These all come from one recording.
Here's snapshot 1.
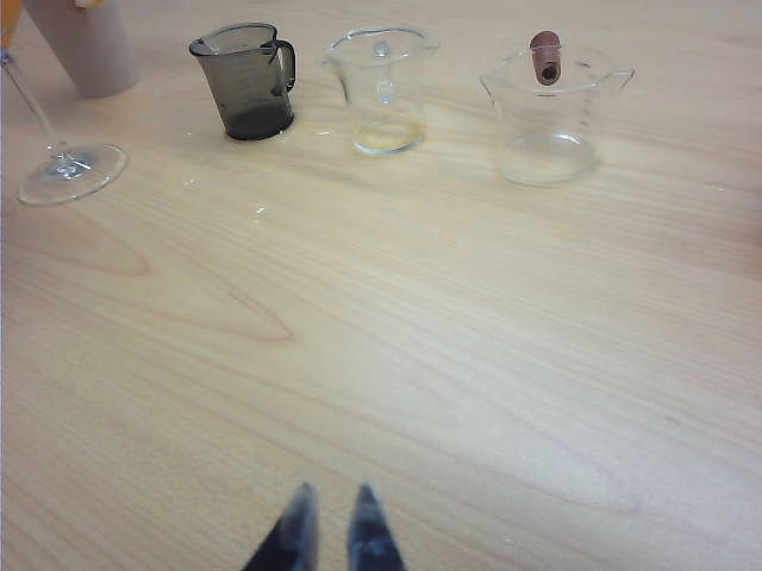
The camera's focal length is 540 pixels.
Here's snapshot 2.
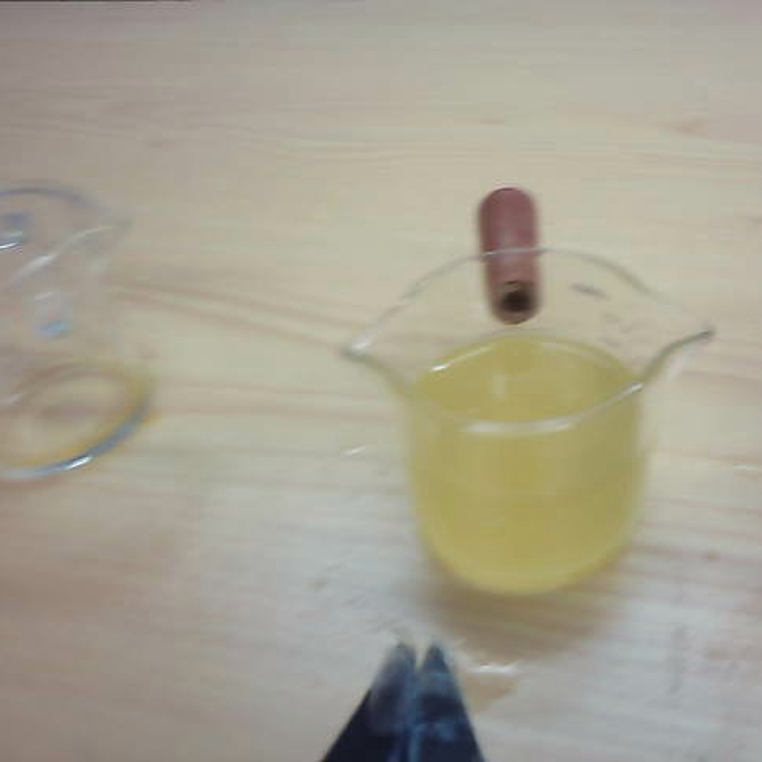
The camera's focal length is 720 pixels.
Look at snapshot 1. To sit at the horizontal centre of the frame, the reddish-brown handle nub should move left.
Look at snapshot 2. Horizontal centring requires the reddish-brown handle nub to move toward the left.
